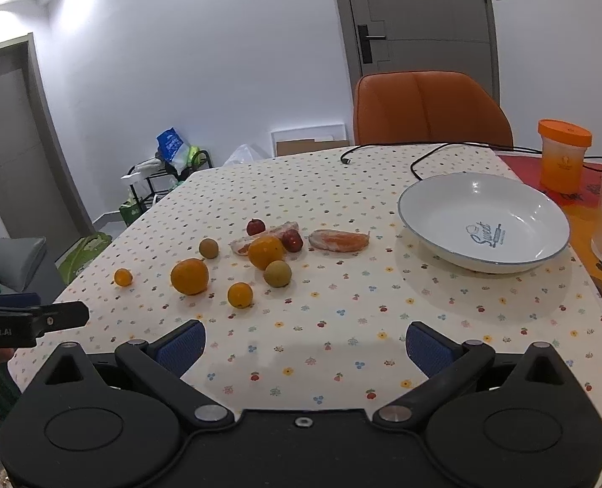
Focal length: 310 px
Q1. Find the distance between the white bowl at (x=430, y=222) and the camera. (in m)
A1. 0.352 m.

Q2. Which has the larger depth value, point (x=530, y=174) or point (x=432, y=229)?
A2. Point (x=530, y=174).

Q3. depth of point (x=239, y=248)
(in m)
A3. 0.376 m.

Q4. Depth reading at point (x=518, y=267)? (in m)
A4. 0.230 m.

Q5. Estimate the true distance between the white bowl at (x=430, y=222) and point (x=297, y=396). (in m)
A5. 0.252 m.

